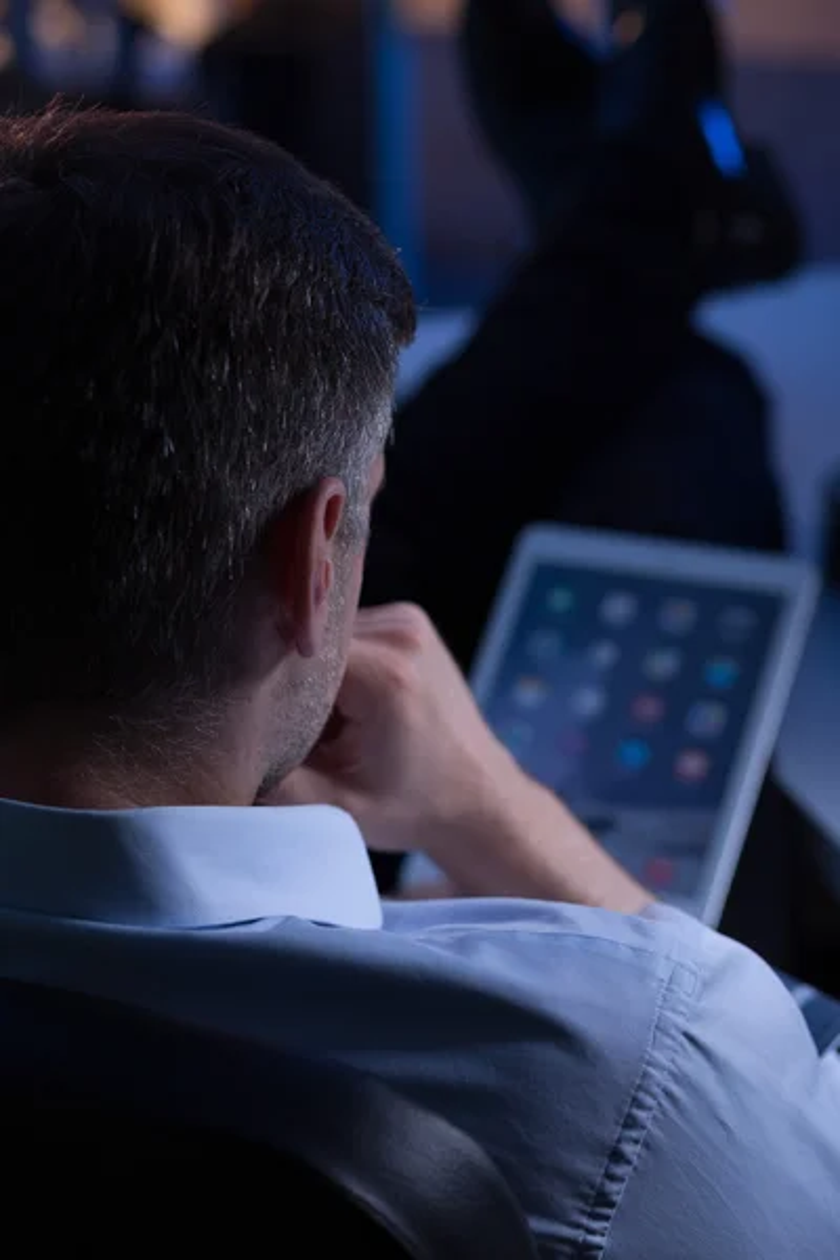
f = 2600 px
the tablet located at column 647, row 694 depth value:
134.2 centimeters
